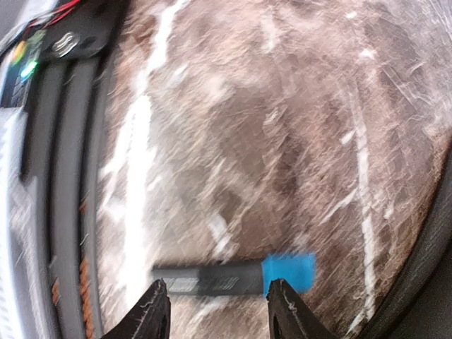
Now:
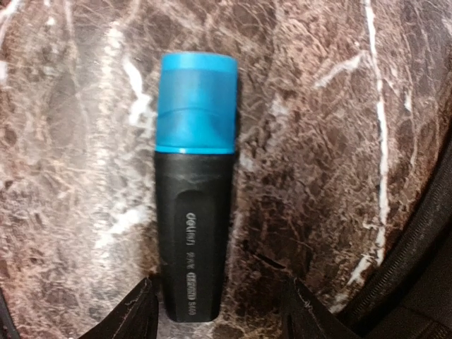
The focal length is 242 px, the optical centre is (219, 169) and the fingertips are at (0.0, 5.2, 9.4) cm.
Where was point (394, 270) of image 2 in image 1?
[379, 324]
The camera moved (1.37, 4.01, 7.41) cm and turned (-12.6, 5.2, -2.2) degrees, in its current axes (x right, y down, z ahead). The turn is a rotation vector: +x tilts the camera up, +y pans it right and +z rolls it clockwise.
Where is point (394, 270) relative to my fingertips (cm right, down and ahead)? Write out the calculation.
In image 1: (379, 324)
Lens distortion: too large to triangulate
Depth by eye ≈ 10.9 cm
Right of the camera ≈ 10.4 cm
Down from the camera ≈ 6.0 cm
From the fingertips = (right, down, depth) − fingertips = (10.4, 6.0, 10.9) − (0.0, 5.2, 9.4) = (10.4, 0.8, 1.5) cm
Is that point where the fingertips would close? no
